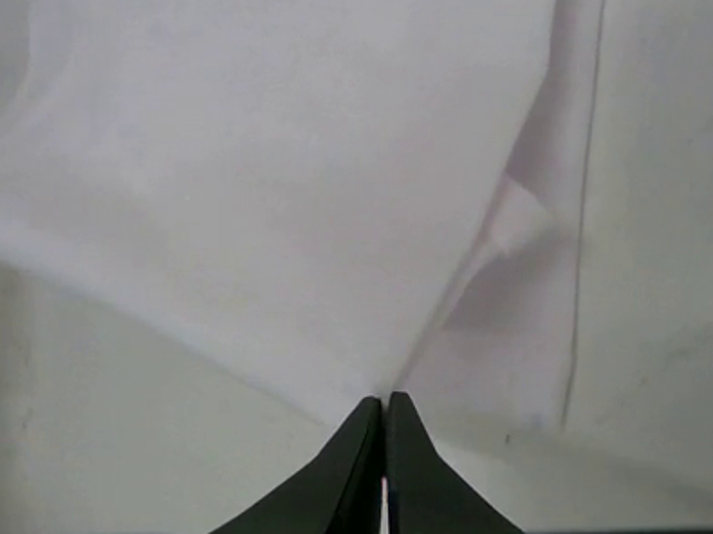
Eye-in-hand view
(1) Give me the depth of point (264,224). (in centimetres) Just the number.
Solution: 26.2
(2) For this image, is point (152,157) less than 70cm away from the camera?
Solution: Yes
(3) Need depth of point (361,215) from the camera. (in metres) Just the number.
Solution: 0.233
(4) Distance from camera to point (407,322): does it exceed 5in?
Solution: Yes
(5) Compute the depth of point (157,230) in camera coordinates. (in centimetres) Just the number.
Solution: 29.9
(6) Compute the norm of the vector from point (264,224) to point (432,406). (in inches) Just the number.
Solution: 3.6
